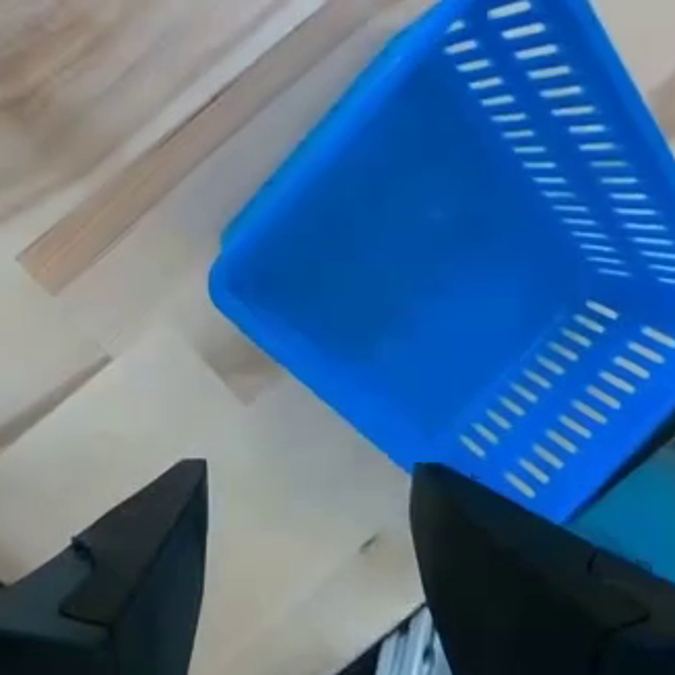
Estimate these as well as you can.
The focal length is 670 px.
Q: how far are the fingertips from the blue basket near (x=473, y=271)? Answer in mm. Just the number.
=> 163
